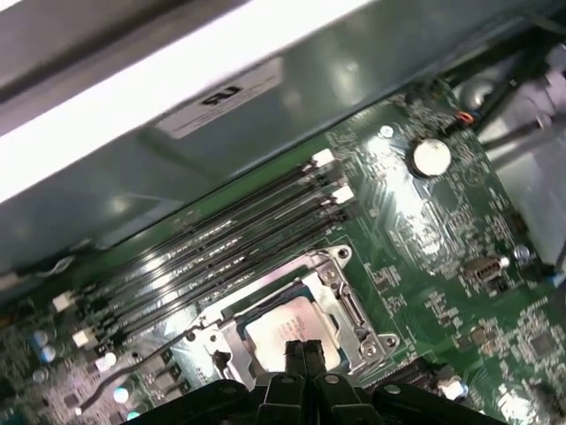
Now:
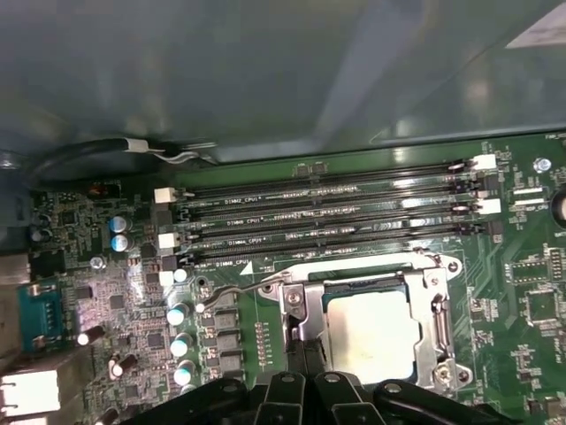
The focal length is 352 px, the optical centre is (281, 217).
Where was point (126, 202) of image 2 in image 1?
[43, 314]
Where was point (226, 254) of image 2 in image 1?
[145, 323]
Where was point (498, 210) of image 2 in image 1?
[351, 195]
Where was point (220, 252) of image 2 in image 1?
[139, 323]
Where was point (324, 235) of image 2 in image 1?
[220, 272]
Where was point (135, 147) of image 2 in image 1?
[5, 283]
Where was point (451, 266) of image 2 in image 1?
[343, 253]
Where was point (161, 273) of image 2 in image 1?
[97, 362]
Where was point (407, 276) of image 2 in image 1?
[304, 279]
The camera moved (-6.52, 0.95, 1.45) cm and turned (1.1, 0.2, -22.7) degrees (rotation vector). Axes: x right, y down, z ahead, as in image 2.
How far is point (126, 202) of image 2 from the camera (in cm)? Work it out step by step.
In image 1: (43, 314)
Lens distortion: small
Corrected for the turn = (43, 314) rotated by (-1.1, -0.2, 22.7) degrees = (20, 221)
Disparity in x = 20 − 126 = -106 px
Pixels from centre = 20 − 281 = -261 px
Depth = (focal length × move right − pixels from centre × move ahead) / disparity = (352 × (-6.52) − (-261) × 1.45) / (-106) = (-2295.04 − (-378.45)) / (-106) = -1916.59 / (-106) = 18.1 cm
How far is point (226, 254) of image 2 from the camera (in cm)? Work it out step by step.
In image 1: (145, 323)
Lens distortion: small
Corrected for the turn = (145, 323) rotated by (-1.1, -0.2, 22.7) degrees = (111, 269)
Disparity in x = 111 − 226 = -115 px
Pixels from centre = 111 − 281 = -170 px
Depth = (focal length × move right − pixels from centre × move ahead) / disparity = (352 × (-6.52) − (-170) × 1.45) / (-115) = (-2295.04 − (-246.5)) / (-115) = -2048.54 / (-115) = 17.8 cm
